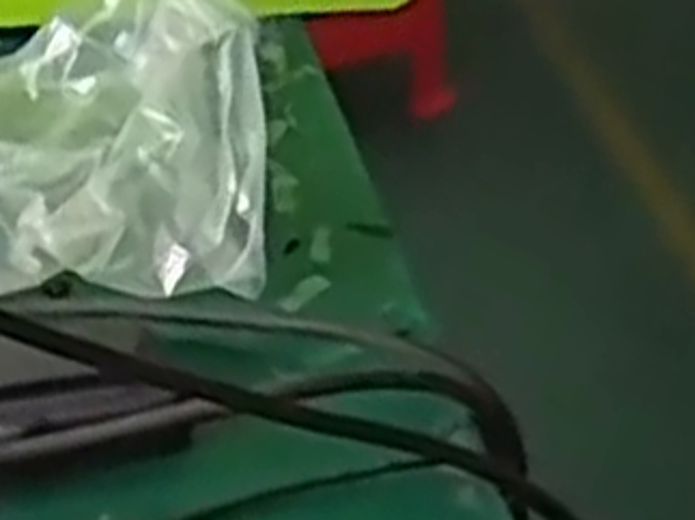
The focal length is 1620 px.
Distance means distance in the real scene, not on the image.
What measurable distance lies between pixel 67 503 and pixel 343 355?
106 mm

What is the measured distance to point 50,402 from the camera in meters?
0.49

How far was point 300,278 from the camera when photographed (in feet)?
1.93

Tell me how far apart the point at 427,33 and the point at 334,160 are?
1.10 meters

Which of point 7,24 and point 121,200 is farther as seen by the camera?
point 7,24

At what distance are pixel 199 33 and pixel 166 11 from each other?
1.10 inches

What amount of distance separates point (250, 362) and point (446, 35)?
1233 mm

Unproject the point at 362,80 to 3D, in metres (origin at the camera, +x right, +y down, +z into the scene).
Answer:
(0.016, -0.192, 1.726)

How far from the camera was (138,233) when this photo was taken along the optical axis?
21.84 inches

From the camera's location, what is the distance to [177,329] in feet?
1.81

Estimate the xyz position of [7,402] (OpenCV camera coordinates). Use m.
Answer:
(-0.104, 0.044, 0.490)

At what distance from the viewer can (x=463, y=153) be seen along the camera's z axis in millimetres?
1755

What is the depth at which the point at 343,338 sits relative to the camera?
1.801ft

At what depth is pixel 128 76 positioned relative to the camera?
0.64 metres

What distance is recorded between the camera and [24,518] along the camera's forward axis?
50.0 cm

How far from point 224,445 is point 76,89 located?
0.18 m

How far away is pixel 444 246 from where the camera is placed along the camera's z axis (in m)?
1.69

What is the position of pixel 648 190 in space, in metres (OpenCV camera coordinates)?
(0.328, -0.077, 1.788)

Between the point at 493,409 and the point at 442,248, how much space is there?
1.16 meters
